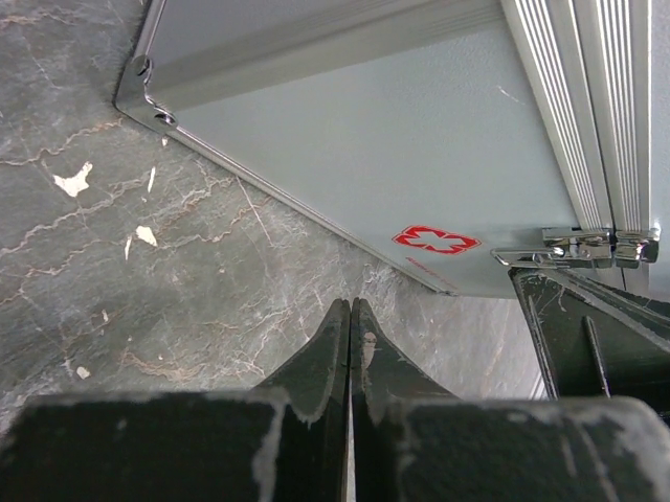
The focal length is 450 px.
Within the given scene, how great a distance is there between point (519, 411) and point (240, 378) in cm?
15.3

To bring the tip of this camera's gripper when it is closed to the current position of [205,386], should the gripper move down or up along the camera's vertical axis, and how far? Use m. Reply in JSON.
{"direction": "down", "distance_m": 0.028}

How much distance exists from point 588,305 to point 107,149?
0.622 ft

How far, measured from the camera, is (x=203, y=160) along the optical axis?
157 millimetres

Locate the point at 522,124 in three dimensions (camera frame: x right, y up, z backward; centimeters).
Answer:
(4.5, 3.0, -10.5)

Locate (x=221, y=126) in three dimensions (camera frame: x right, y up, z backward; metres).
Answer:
(-0.033, 0.036, -0.132)

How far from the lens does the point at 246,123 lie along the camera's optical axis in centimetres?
12.9

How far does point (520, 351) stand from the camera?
52.9 cm

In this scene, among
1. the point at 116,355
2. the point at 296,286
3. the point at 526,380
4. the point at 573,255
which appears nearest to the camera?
the point at 116,355

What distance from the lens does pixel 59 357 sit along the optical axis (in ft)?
0.396

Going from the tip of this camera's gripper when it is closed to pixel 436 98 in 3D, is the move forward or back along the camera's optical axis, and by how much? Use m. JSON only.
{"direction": "back", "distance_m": 0.047}

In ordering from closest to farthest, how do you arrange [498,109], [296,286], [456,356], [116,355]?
[498,109] < [116,355] < [296,286] < [456,356]

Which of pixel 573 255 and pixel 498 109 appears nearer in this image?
pixel 498 109

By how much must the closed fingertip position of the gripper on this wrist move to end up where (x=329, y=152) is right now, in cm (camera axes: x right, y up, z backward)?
(-0.7, 4.9, 1.3)

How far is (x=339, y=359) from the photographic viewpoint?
93 millimetres

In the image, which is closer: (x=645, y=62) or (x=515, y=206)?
(x=645, y=62)

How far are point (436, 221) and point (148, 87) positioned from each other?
4.25 inches

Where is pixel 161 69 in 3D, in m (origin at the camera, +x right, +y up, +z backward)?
(-0.046, 0.048, -0.121)

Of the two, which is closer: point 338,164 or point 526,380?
point 338,164

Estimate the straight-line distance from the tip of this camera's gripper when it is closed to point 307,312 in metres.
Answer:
0.058

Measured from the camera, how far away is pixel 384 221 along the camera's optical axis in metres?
0.185

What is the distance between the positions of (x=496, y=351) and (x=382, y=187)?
35.0cm

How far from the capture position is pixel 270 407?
0.109 ft

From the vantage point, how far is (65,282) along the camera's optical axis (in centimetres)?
12.2

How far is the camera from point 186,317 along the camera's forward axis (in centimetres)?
15.3

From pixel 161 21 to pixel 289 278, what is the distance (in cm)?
10.4

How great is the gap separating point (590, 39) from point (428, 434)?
7.8cm
